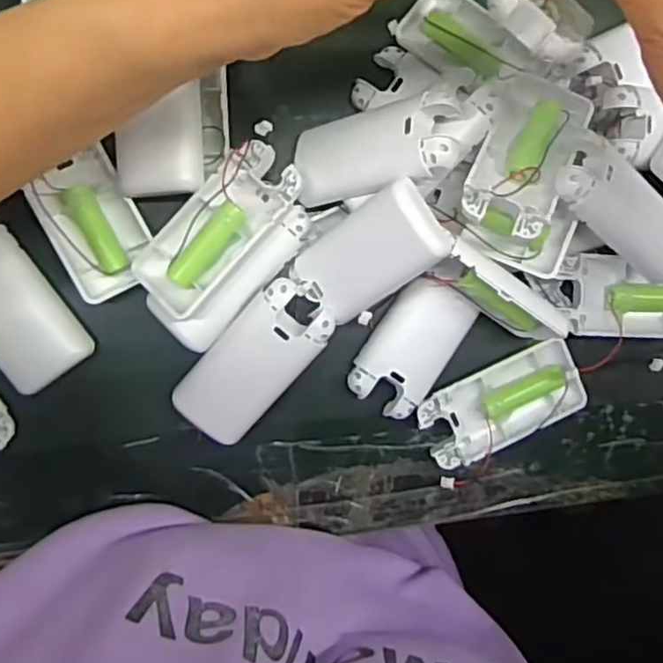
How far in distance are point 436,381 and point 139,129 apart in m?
0.21

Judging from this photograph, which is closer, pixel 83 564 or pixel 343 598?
pixel 83 564

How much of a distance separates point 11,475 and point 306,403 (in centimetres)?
16.2

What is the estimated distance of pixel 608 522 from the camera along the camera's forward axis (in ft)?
1.53

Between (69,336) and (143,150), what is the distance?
0.344ft

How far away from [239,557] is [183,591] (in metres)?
0.04

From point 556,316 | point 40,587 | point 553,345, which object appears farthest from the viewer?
point 553,345

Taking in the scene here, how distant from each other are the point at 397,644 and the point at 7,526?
0.22m

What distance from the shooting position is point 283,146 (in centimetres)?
36.9

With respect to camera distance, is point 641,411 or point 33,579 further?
point 641,411

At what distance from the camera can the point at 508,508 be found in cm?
40.2

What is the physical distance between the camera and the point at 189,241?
35.8cm

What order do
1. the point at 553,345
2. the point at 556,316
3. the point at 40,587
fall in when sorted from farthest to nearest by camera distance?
the point at 553,345
the point at 556,316
the point at 40,587

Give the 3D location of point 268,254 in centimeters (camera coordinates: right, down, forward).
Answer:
(-3.2, -4.1, 35.8)

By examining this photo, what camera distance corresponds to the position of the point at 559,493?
40.2 cm

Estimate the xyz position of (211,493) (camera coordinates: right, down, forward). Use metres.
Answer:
(-0.066, 0.089, 0.393)

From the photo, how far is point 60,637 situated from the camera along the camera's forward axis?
0.26m

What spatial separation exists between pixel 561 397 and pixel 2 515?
314 millimetres

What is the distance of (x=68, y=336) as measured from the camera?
1.211 ft

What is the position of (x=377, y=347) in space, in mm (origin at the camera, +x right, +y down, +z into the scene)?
(26, 8, 377)

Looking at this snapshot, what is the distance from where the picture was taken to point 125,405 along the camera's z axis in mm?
391

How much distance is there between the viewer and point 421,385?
380 mm
